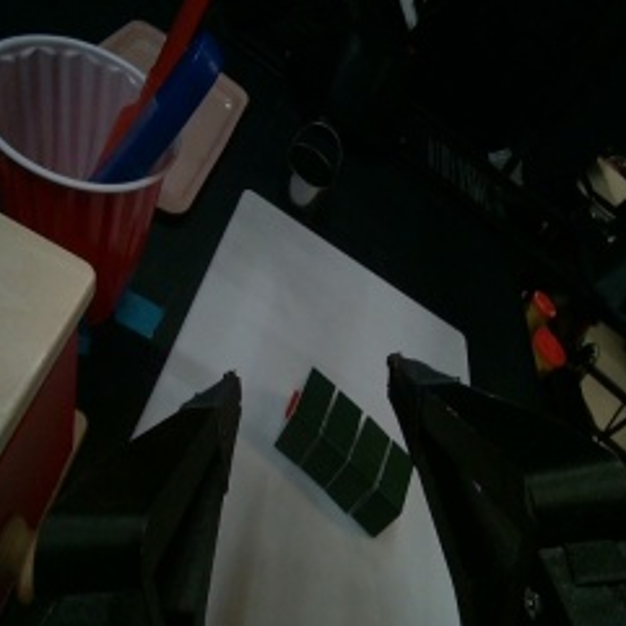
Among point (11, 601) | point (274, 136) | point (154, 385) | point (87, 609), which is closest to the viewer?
point (87, 609)

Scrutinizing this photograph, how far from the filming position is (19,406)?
0.130m

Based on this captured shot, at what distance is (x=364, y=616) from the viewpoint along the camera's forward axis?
0.849 feet

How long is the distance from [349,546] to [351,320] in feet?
0.508

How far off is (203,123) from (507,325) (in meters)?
0.391

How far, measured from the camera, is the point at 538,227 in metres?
0.661

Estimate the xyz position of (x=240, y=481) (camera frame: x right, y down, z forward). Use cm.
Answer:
(-4.7, 8.3, 26.4)

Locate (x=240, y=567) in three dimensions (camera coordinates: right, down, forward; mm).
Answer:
(-43, 114, 240)

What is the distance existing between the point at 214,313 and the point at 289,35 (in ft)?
1.162

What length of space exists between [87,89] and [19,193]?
7.4cm

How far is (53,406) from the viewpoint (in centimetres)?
16.2

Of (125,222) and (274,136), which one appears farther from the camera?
(274,136)

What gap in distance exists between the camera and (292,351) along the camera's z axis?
0.332 metres

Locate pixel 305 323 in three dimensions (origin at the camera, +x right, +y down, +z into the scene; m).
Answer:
(-0.007, 0.007, 0.353)

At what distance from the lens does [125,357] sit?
10.58 inches

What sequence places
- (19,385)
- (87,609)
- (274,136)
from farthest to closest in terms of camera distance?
(274,136) > (19,385) > (87,609)

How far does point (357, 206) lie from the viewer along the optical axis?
47.0 centimetres

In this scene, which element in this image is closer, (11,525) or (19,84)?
(11,525)

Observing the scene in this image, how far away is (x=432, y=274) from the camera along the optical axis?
18.71 inches

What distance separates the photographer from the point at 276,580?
0.246 meters

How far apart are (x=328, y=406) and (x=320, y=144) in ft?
0.704

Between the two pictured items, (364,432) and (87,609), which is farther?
(364,432)

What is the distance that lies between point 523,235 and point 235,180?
46.0cm
